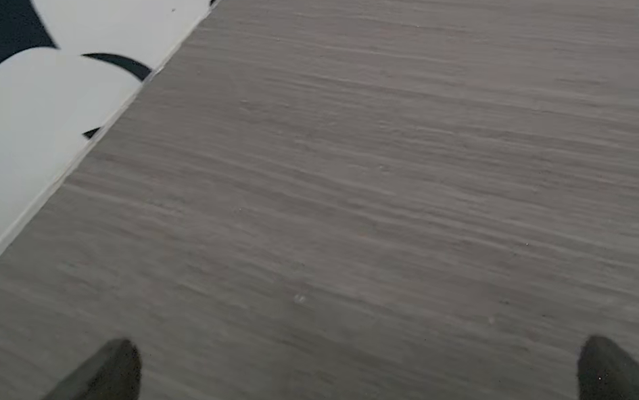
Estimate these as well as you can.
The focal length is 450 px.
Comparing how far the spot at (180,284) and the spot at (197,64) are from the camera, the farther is the spot at (197,64).
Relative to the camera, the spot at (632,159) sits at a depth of 192 mm.
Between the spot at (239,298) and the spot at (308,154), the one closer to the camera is the spot at (239,298).
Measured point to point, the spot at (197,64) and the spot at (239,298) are 156 mm apart.
